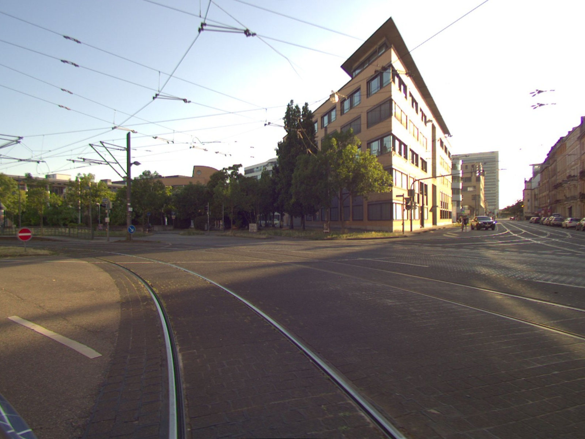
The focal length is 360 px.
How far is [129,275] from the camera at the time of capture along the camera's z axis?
964cm

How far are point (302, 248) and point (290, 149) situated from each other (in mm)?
25736

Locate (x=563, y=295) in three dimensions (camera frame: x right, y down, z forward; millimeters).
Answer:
(4866, 1320, 6653)

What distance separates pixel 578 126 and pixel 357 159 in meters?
53.5

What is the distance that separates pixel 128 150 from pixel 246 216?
26.4 metres

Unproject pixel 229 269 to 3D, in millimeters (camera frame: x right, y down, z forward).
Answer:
(-1820, 1401, 10512)

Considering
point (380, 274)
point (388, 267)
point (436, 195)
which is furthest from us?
point (436, 195)

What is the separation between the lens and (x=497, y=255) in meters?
13.2

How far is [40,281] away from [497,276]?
438 inches

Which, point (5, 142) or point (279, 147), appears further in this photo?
point (279, 147)

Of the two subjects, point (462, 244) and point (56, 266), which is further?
point (462, 244)

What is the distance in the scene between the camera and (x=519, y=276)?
349 inches

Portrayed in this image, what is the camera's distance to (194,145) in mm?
20162

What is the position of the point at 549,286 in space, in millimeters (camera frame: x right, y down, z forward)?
(5254, 1326, 7584)

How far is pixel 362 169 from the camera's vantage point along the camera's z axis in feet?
104

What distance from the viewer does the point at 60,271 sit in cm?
1057

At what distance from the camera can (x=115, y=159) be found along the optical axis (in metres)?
26.8

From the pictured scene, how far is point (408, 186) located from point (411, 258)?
1352 inches

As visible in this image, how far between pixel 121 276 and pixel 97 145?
826 inches

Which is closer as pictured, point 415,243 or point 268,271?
point 268,271

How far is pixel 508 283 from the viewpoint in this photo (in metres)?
7.92

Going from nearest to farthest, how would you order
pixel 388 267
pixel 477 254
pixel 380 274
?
1. pixel 380 274
2. pixel 388 267
3. pixel 477 254

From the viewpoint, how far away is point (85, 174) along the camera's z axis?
52.5 meters
